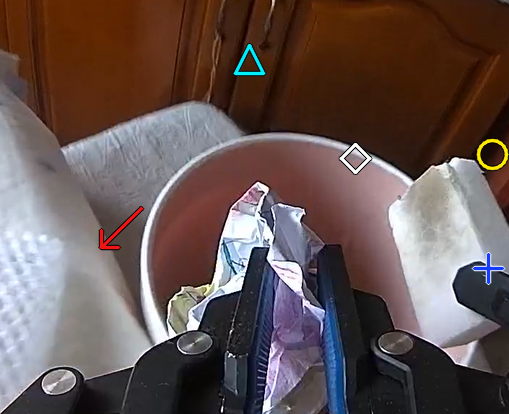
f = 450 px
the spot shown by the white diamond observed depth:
30 cm
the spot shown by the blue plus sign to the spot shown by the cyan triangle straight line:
58 cm
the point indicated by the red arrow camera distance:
25 cm
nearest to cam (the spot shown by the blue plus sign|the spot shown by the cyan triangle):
the spot shown by the blue plus sign
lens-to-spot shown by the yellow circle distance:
74 cm
